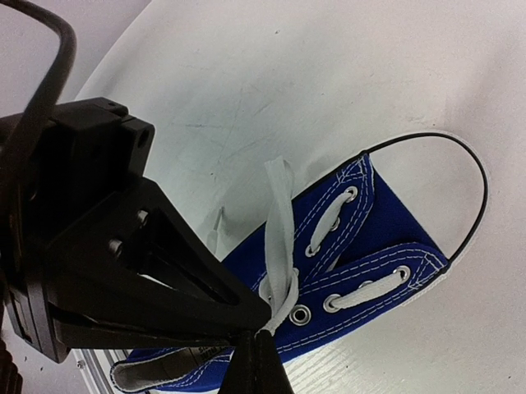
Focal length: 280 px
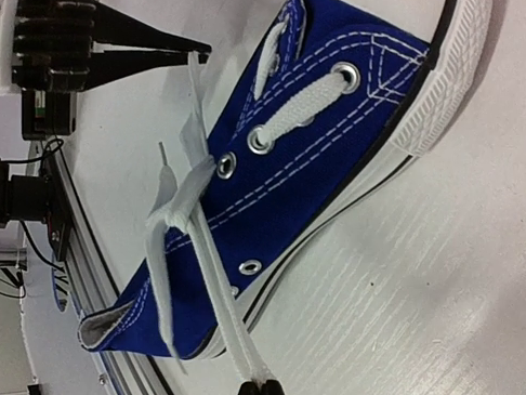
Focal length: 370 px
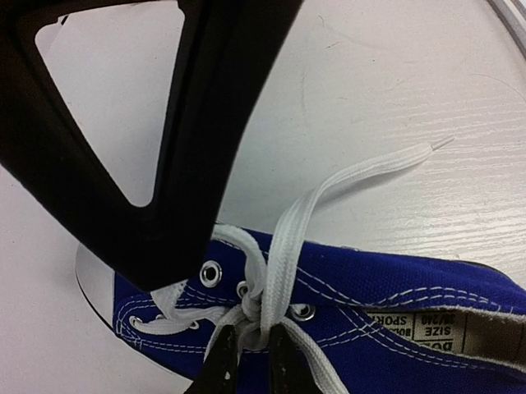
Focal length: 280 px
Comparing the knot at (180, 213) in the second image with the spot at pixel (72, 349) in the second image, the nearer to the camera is the knot at (180, 213) in the second image.
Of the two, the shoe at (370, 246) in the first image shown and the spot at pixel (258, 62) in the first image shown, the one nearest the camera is the shoe at (370, 246) in the first image shown.
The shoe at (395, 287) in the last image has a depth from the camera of 0.069 m.
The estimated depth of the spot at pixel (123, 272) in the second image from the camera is 0.315 m.
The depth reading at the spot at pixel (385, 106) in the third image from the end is 0.179 m.
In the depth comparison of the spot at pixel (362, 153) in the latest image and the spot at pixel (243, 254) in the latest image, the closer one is the spot at pixel (243, 254) in the latest image.
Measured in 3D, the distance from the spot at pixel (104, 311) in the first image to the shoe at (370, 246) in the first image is 0.114 m.
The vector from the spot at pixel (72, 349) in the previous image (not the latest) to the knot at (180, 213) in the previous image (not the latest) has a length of 0.391 m.
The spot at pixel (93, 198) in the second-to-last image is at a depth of 0.386 m.
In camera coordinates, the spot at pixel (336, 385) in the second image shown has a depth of 0.150 m.
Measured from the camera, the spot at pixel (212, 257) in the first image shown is 0.115 m away.
